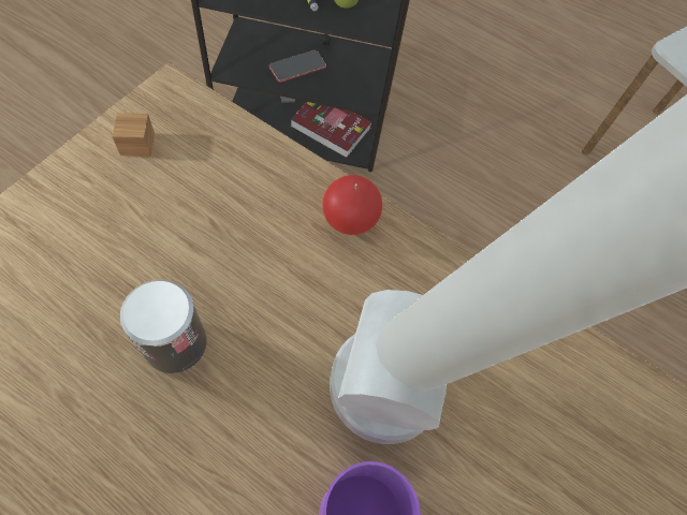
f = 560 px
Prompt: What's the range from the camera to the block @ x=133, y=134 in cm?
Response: 75.9 cm.

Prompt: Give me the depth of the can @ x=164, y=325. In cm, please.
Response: 56.8 cm.

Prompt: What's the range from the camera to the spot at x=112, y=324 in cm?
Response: 67.8 cm.

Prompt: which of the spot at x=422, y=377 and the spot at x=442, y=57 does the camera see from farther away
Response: The spot at x=442, y=57.

